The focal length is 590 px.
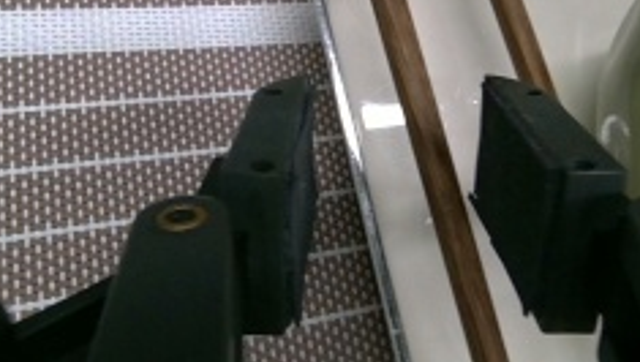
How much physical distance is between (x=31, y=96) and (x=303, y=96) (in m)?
0.059

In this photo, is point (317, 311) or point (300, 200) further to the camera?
point (317, 311)

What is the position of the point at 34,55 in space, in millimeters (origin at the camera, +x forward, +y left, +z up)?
(124, 59, 26)

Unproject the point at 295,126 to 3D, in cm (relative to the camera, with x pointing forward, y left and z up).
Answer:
(9.0, 0.4, 0.8)

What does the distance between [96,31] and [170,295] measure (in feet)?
0.282

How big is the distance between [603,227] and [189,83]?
90mm

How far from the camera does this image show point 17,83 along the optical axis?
121 mm

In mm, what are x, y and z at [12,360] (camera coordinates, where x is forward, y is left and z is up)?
(65, 31, -18)

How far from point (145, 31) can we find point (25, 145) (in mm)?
35

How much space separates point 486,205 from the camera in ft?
0.326

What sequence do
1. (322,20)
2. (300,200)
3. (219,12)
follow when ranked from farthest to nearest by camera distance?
(219,12), (322,20), (300,200)

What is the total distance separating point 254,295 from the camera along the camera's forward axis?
0.275 ft

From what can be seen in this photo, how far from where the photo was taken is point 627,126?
11.3 cm

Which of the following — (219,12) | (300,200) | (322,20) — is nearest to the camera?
(300,200)

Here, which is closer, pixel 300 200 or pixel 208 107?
pixel 300 200

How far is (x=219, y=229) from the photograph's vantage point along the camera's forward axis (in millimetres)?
72

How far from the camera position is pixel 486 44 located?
0.488ft

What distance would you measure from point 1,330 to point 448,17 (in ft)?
0.401

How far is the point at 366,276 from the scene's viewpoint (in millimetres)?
127

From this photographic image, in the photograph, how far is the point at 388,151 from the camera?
0.439ft

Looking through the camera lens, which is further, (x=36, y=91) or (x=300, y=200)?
(x=36, y=91)

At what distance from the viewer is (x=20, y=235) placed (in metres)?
0.114

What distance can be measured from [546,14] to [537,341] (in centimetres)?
8.7
